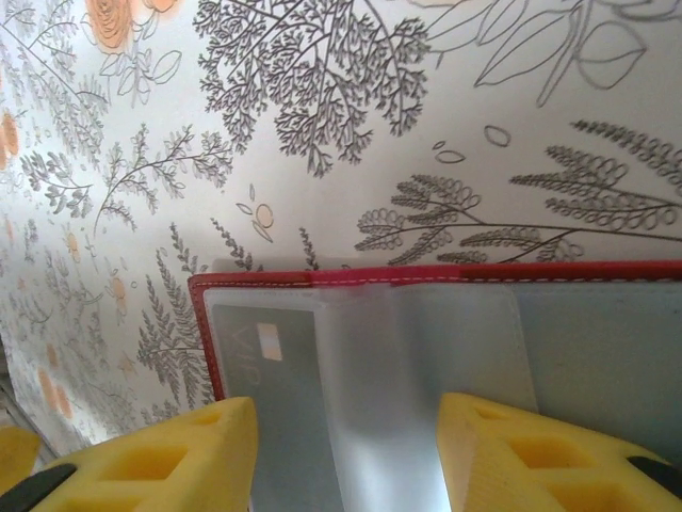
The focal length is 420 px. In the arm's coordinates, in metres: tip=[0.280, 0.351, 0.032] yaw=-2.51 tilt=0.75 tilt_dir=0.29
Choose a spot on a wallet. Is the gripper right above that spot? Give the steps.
Wallet: at (346, 357)
Spot straight below the gripper: (371, 399)
Error right in the image ~ -0.007 m
Error up in the image ~ 0.010 m
Image right, in the arm's axes = (cos(yaw), sin(yaw)) = (cos(-2.51), sin(-2.51)) = (-0.807, -0.590)
Image up, in the arm's axes = (-sin(yaw), cos(yaw)) = (0.590, -0.807)
Move = error right * image right + error up * image up = -0.007 * (-0.807, -0.590) + 0.010 * (0.590, -0.807) = (0.012, -0.004) m
Target = tip + move = (0.280, 0.351) + (0.012, -0.004) = (0.292, 0.347) m
Length of the move = sqrt(0.012**2 + (-0.004)**2) = 0.013 m
Lined up (within 0.02 m)? 0.013 < 0.02, so yes
